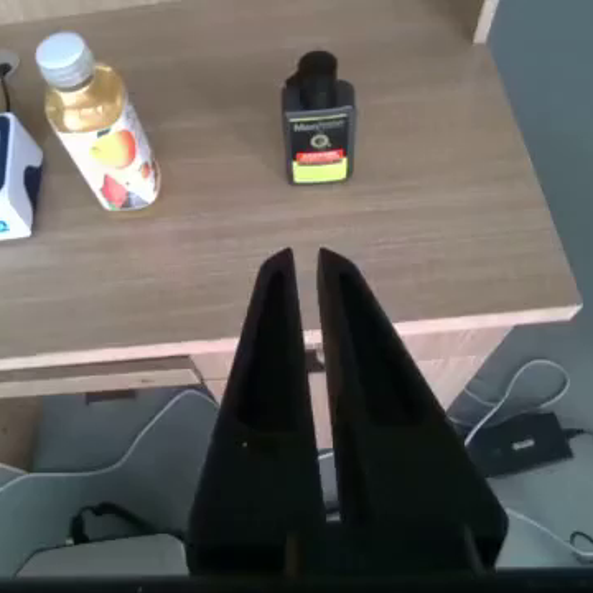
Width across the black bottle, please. ~5.7 centimeters
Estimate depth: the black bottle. ~41.1 centimeters
